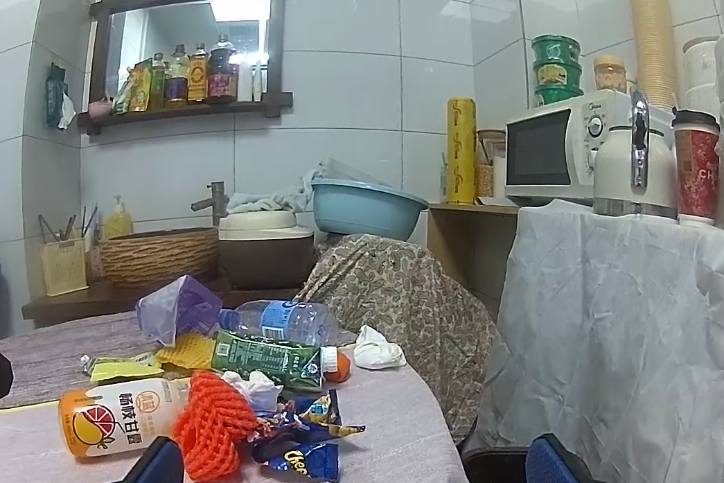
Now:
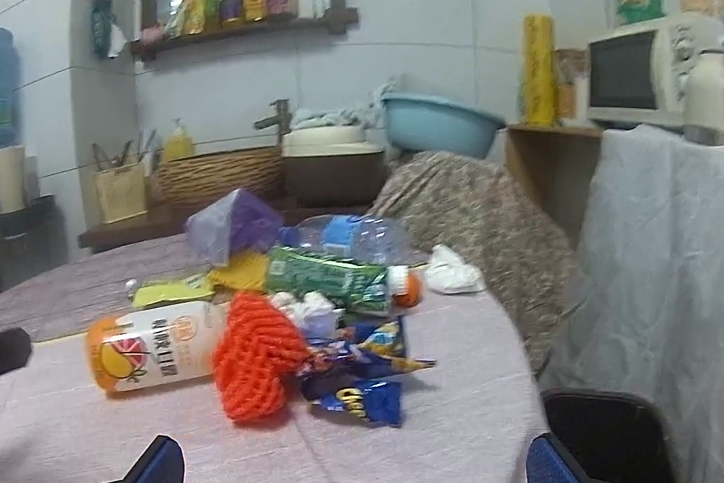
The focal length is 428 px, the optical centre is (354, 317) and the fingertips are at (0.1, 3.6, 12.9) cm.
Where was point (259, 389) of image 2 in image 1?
[218, 453]
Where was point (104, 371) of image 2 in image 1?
[77, 438]
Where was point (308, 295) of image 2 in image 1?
[252, 374]
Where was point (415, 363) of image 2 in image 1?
[348, 428]
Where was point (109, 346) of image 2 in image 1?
[81, 415]
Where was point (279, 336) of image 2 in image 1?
[233, 408]
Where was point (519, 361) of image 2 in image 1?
[440, 423]
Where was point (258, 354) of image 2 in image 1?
[216, 423]
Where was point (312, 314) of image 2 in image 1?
[257, 390]
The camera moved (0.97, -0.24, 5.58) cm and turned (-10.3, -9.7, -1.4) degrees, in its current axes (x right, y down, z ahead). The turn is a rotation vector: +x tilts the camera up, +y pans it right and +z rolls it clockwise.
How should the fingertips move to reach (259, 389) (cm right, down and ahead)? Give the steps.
In image 1: (218, 453)
Lens distortion: too large to triangulate
Estimated depth ≈ 26.0 cm
Right of the camera ≈ -6.0 cm
Down from the camera ≈ 4.5 cm
From the fingertips = (right, down, depth) - fingertips = (-6.0, 4.5, 26.0) - (0.1, 3.6, 12.9) = (-6.1, 0.9, 13.1) cm
If I closed now, would that point be between the fingertips? no
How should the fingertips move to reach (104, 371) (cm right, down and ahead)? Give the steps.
In image 1: (77, 438)
Lens distortion: too large to triangulate
Estimated depth ≈ 28.2 cm
Right of the camera ≈ -18.9 cm
Down from the camera ≈ 4.1 cm
From the fingertips = (right, down, depth) - fingertips = (-18.9, 4.1, 28.2) - (0.1, 3.6, 12.9) = (-19.0, 0.5, 15.3) cm
If I closed now, would that point be between the fingertips? no
